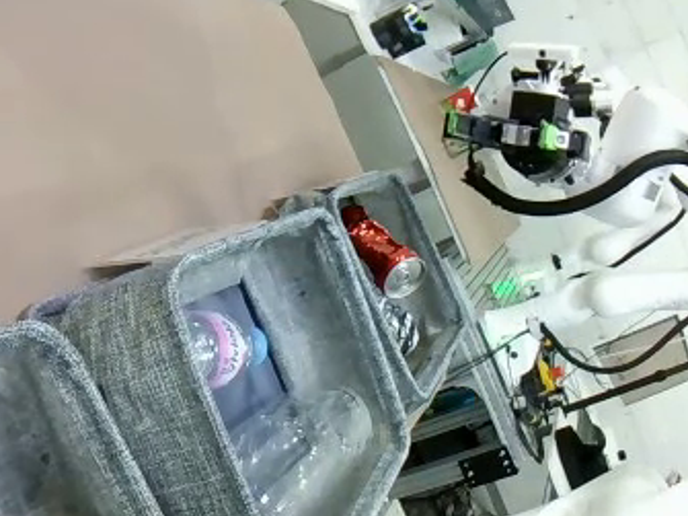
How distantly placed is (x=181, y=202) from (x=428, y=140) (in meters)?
1.206

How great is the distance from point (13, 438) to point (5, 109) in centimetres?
25.2

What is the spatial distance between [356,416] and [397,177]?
0.376m

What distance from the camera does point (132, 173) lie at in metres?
0.586

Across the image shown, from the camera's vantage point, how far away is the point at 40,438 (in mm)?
328

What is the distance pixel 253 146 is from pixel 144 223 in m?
0.274

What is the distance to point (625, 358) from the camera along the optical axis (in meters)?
2.112

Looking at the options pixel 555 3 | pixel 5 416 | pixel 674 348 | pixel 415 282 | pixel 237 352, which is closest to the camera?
pixel 5 416

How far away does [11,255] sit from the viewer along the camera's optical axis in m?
0.431

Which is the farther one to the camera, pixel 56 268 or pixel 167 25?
pixel 167 25

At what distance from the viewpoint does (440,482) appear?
2069 millimetres

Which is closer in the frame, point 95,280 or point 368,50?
point 95,280

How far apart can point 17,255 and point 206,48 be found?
17.91 inches

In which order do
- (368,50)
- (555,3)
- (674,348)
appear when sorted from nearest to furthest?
(368,50) < (674,348) < (555,3)

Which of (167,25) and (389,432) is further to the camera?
(167,25)

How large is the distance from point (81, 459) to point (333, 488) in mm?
262

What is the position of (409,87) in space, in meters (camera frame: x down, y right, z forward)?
(-0.434, 0.169, 1.860)

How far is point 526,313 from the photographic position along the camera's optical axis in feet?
6.179

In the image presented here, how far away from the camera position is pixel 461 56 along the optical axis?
2.498 m

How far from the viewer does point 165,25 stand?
0.744 m

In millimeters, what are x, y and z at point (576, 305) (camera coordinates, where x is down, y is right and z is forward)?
(104, 566, 1757)

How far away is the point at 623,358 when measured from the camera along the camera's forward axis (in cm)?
211.0

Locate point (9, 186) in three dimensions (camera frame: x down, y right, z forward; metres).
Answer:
(-0.052, -0.216, 0.452)
